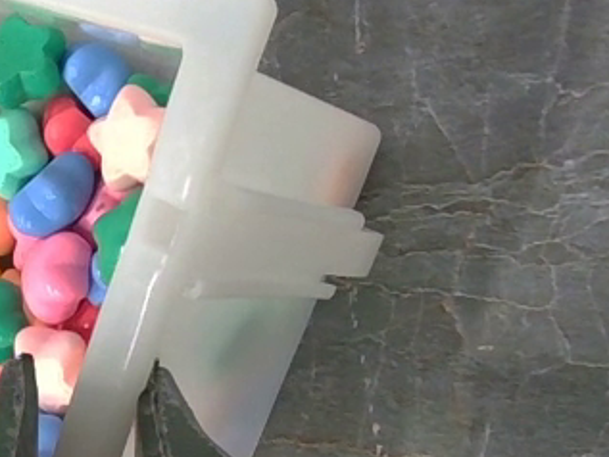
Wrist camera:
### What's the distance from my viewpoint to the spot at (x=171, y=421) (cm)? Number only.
10.8

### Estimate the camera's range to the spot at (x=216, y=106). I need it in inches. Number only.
4.7

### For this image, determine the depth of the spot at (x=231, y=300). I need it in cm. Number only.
15.6

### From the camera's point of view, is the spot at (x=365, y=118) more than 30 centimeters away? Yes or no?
No.

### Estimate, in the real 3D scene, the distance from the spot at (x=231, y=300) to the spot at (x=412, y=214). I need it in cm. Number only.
5.0

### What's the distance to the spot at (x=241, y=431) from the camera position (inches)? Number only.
7.3

